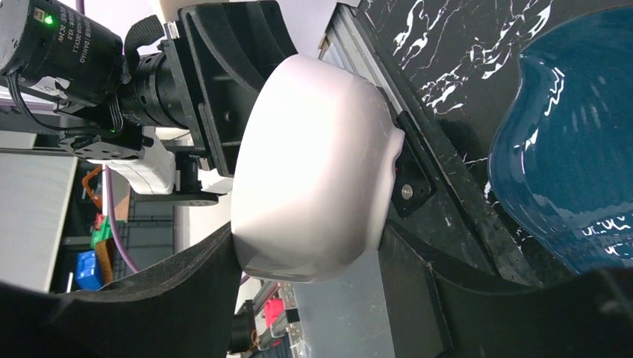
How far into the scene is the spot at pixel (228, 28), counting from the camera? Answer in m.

approximately 0.175 m

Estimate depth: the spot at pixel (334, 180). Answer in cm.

approximately 11.0 cm

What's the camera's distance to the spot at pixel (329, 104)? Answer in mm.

approximately 115 mm

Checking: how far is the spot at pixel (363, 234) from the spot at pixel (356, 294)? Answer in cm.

approximately 43.7 cm

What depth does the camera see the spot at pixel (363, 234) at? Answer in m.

approximately 0.123 m

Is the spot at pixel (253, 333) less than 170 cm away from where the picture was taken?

yes

